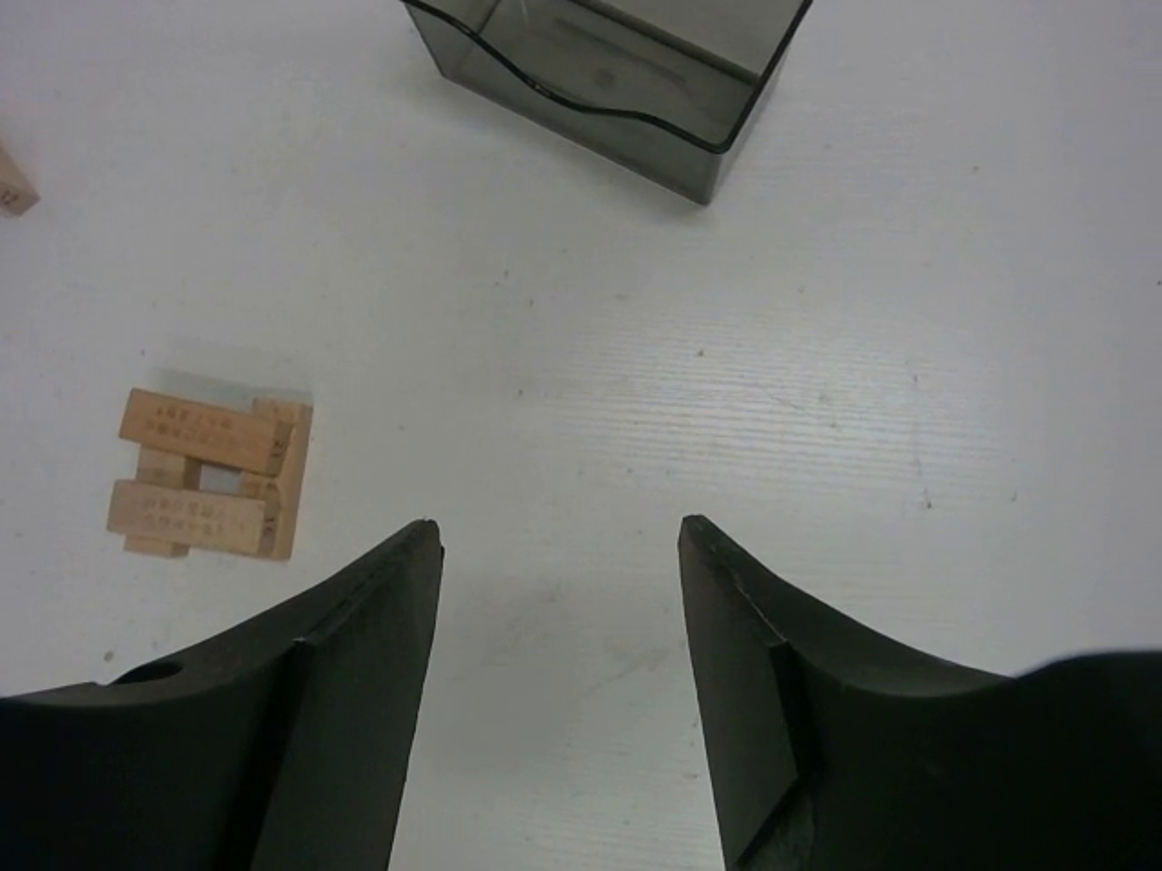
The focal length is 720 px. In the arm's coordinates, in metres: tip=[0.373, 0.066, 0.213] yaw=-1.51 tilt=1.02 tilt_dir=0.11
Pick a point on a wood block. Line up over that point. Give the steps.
Wood block: pixel (211, 434)
Spot straight below the gripper: (607, 538)
Offset right in the picture ≈ -0.177 m
Offset up in the picture ≈ 0.048 m
Picture right, in the arm's axes = (cos(yaw), sin(yaw)) = (cos(-1.51), sin(-1.51)) = (0.061, -0.998)
Picture up, in the arm's axes = (-sin(yaw), cos(yaw)) = (0.998, 0.061)
Move = offset right × picture right + offset up × picture up = -0.177 × (0.061, -0.998) + 0.048 × (0.998, 0.061) = (0.037, 0.180) m
New position = tip + move = (0.373, 0.066) + (0.037, 0.180) = (0.410, 0.246) m
Length of the move = √(0.037² + 0.180²) = 0.184 m
Already lined up (within 0.02 m)? 0.184 ≥ 0.02, so no
